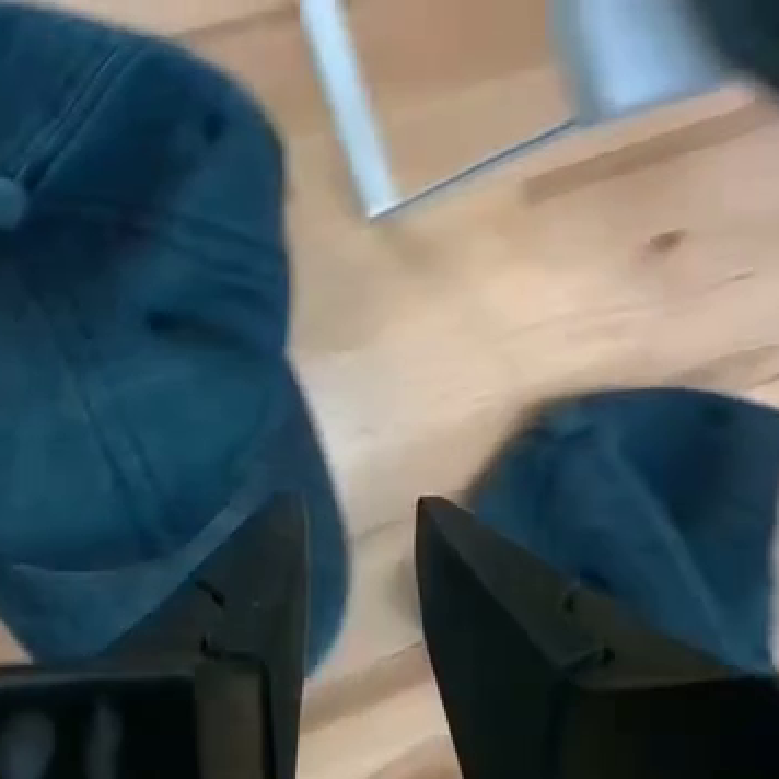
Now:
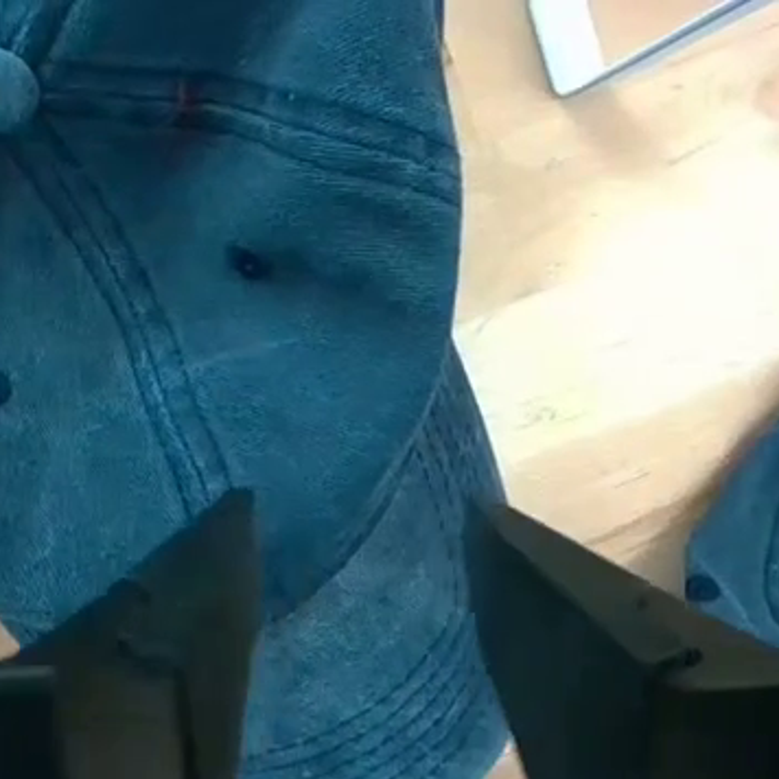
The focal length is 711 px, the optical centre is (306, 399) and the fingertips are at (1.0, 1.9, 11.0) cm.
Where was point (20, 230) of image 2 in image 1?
[4, 295]
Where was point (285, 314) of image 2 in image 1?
[181, 355]
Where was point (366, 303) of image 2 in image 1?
[233, 350]
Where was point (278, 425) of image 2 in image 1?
[177, 424]
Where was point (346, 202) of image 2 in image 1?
[222, 286]
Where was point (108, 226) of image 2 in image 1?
[66, 296]
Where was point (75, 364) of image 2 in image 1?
[37, 383]
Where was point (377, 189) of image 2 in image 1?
[241, 279]
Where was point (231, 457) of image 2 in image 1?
[146, 437]
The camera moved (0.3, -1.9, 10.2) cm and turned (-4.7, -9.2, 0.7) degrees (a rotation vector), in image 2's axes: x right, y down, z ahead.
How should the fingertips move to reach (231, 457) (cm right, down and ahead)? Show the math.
In image 1: (146, 437)
Lens distortion: small
With the camera's turn undone = (146, 437) rotated by (4.7, 9.2, -0.7) degrees = (263, 380)
Disparity in y = 380 − 457 = -77 px
Pixels from centre = 380 − 399 = -19 px
Depth = (focal length × move down − pixels from centre × move ahead) / disparity = (711 × (-1.9) − (-19) × 10.2) / (-77) = (-1350.9 − (-193.8)) / (-77) = -1157.1 / (-77) = 15.0 cm
Right of the camera = (x − centre x) × depth / focal length = (231 − 306) × 15.0 / 711 = -1.6 cm
Down from the camera = (y − centre y) × depth / focal length = (457 − 399) × 15.0 / 711 = 1.2 cm
From the fingertips = (right, down, depth) − fingertips = (-1.6, 1.2, 15.0) − (1.0, 1.9, 11.0) = (-2.6, -0.7, 4.0) cm
If I closed now, would that point be between the fingertips? no
